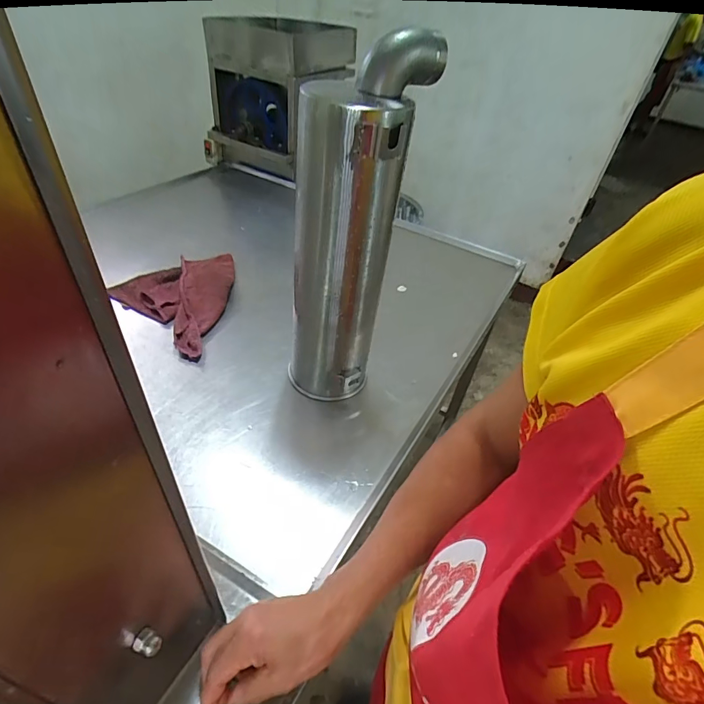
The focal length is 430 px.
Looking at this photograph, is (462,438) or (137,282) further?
(137,282)

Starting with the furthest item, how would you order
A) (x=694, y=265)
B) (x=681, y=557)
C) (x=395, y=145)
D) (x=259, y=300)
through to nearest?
(x=259, y=300) → (x=395, y=145) → (x=694, y=265) → (x=681, y=557)

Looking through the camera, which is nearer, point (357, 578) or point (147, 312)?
point (357, 578)

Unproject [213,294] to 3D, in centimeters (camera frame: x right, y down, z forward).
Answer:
(-29.4, -12.2, 90.0)

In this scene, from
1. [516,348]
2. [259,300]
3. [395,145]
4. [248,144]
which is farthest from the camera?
[516,348]

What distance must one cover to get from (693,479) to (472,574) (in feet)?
0.538

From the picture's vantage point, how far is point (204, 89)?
52.33 inches

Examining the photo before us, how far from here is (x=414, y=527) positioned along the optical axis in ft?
1.370

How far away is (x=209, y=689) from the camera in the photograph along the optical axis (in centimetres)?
37.7

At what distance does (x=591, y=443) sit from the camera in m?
0.203

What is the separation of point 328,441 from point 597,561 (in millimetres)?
521

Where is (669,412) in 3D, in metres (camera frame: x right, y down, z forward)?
(0.131, 0.025, 0.175)

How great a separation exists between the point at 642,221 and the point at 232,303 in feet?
2.716

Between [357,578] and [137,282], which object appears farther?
[137,282]

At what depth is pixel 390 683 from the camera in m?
0.421

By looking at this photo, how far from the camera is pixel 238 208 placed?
133.6cm

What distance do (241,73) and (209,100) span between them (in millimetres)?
142

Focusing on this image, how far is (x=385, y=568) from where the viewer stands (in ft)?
1.337

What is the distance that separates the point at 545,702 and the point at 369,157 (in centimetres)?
47.2

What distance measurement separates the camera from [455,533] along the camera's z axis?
35.6 centimetres

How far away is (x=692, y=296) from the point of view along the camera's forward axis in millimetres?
197

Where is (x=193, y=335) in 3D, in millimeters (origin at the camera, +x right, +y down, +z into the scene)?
(-304, -32, 815)

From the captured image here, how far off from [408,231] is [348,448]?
77.8cm
